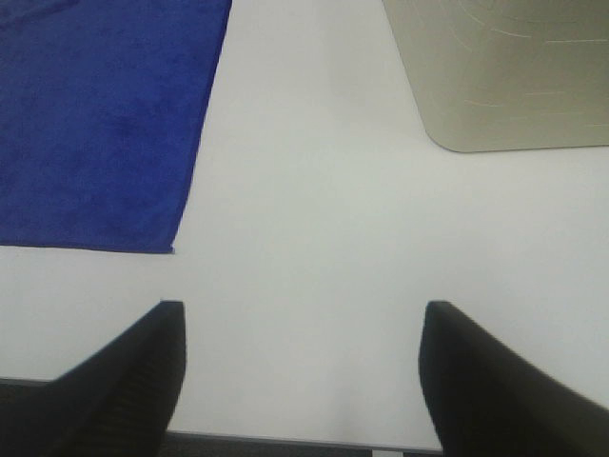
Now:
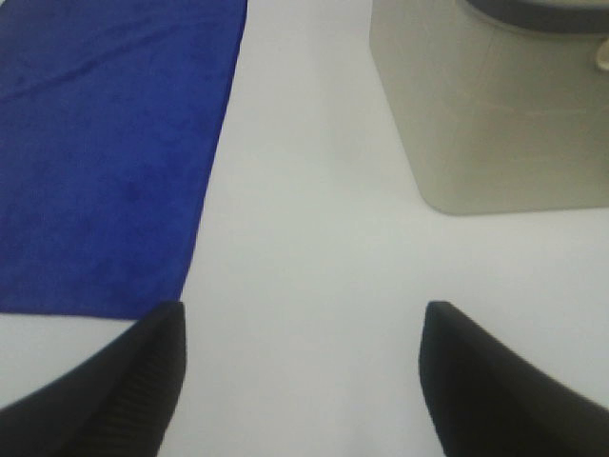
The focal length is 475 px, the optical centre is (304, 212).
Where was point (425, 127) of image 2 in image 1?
[431, 58]
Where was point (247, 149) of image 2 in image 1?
[245, 85]
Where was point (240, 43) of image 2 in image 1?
out of view
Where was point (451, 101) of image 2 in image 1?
[461, 25]
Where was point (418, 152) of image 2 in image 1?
[422, 88]
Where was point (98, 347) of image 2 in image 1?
[94, 279]
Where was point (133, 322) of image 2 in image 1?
[130, 255]
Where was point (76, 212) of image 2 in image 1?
[68, 146]
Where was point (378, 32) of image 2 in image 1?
out of view
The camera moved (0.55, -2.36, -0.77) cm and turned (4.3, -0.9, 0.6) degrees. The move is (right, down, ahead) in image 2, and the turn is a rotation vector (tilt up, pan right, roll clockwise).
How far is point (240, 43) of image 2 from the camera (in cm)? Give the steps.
Match in image 1: out of view, so can't triangulate
Depth by eye ~ 57.7 cm
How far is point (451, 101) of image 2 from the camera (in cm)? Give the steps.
Match in image 1: (461, 25)
Lens distortion: small
Without the rotation = (461, 25) rotated by (-4.3, 0.9, -0.6) degrees = (463, 63)
Disparity in y = 63 - 101 = -38 px
Pixels from centre = 63 - 212 = -149 px
Depth = (focal length * move down - pixels from centre * move ahead) / disparity = (475 * (-2.36) - (-149) * (-0.77)) / (-38) = (-1121 - 114.73) / (-38) = -1235.73 / (-38) = 32.5 cm
